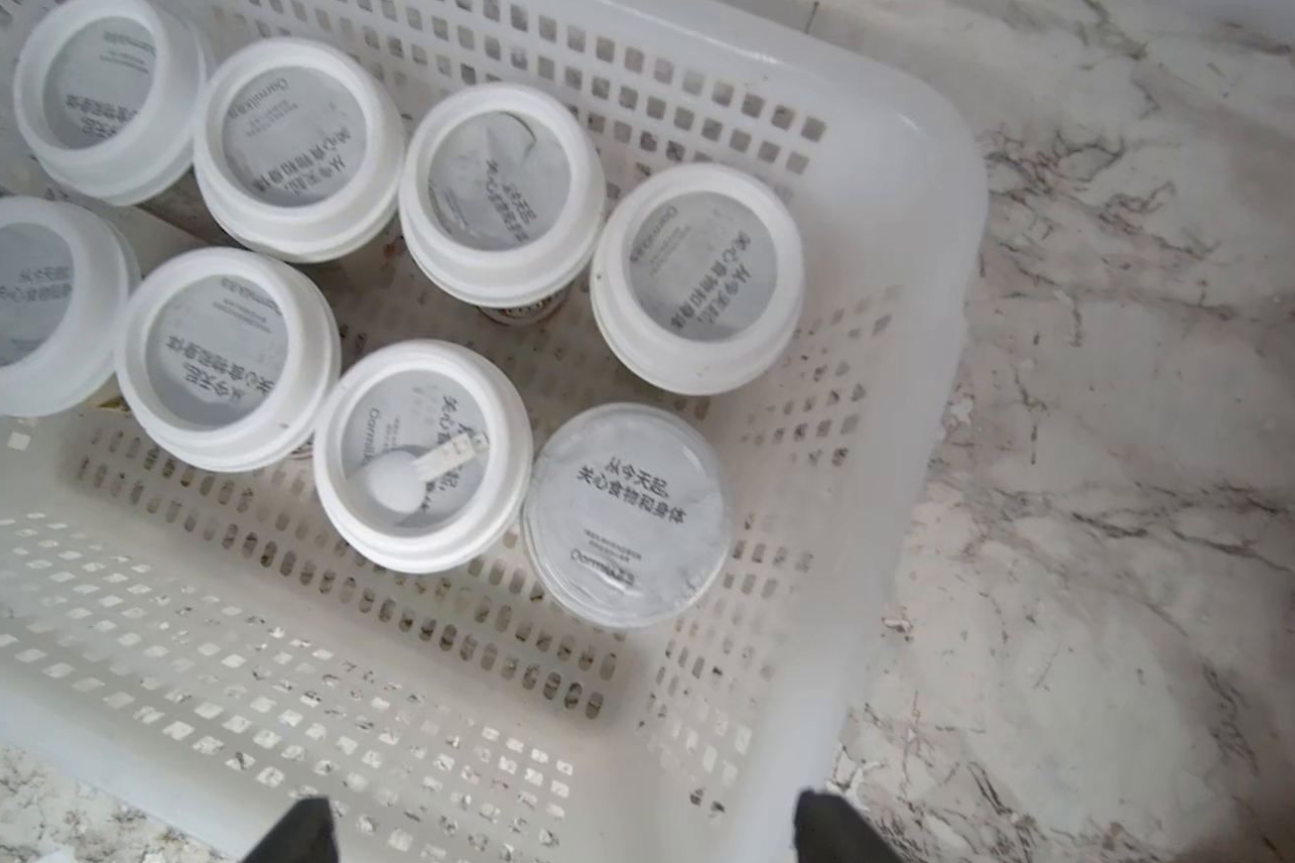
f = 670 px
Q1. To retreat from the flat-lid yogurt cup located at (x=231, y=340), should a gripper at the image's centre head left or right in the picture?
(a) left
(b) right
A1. b

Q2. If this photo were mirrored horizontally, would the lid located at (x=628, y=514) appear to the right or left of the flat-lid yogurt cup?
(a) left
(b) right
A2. a

